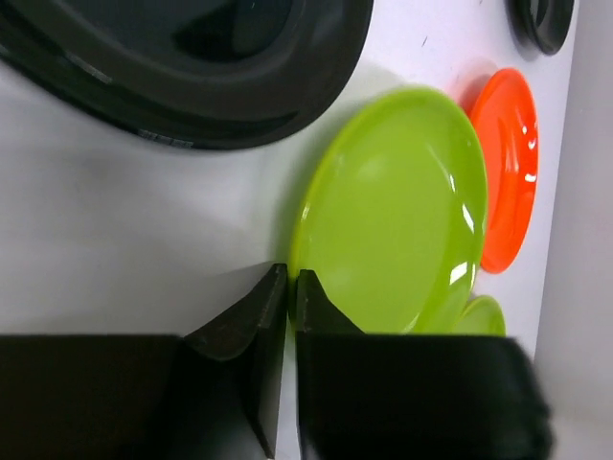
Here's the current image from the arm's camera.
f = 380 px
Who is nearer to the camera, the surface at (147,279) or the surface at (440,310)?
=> the surface at (147,279)
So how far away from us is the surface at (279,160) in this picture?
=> about 14.7 cm
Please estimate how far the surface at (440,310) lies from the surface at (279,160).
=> about 14.7 cm
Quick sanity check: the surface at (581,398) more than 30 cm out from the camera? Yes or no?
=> yes
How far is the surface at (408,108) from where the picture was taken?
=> about 18.3 cm
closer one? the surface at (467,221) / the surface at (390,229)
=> the surface at (390,229)
